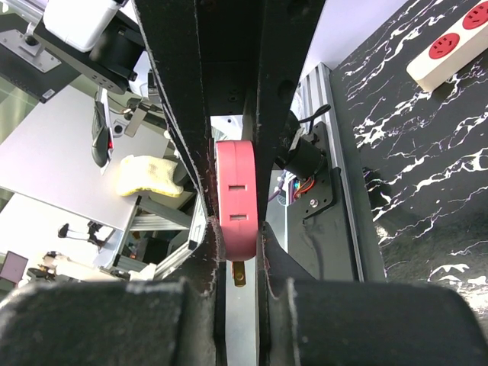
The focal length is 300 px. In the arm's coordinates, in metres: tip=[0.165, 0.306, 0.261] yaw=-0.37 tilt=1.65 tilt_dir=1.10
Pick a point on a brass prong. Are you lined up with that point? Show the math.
Brass prong: at (238, 273)
Going straight down, the gripper lands at: (474, 341)
Gap right in the picture: about -0.007 m
Gap up in the picture: about -0.023 m, after correcting for the viewing angle (in raw pixels, the point is above the landing spot)
Picture right, in the arm's axes = (cos(yaw), sin(yaw)) = (cos(-0.37), sin(-0.37)) = (0.932, -0.362)
Picture up, in the arm's axes = (-sin(yaw), cos(yaw)) = (0.362, 0.932)
Move = gap right * picture right + gap up * picture up = -0.007 * (0.932, -0.362) + (-0.023) * (0.362, 0.932) = (-0.015, -0.019) m
Goal = tip + move = (0.165, 0.306) + (-0.015, -0.019) = (0.150, 0.287) m
Distance to move = sqrt((-0.015)^2 + (-0.019)^2) = 0.024 m
Lined up (within 0.02 m)? 0.024 >= 0.02, so no
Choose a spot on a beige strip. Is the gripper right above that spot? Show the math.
Beige strip: at (450, 42)
Going straight down, the gripper lands at: (474, 341)
Gap right in the picture: about 0.159 m, after correcting for the viewing angle (in raw pixels, the point is left of the landing spot)
Gap up in the picture: about 0.304 m
Picture right, in the arm's axes = (cos(yaw), sin(yaw)) = (cos(-0.37), sin(-0.37)) = (0.932, -0.362)
Picture up, in the arm's axes = (-sin(yaw), cos(yaw)) = (0.362, 0.932)
Move = gap right * picture right + gap up * picture up = 0.159 * (0.932, -0.362) + 0.304 * (0.362, 0.932) = (0.258, 0.226) m
Goal = tip + move = (0.165, 0.306) + (0.258, 0.226) = (0.423, 0.532) m
Distance to move = sqrt(0.258^2 + 0.226^2) = 0.343 m
Lined up (within 0.02 m)? 0.343 >= 0.02, so no
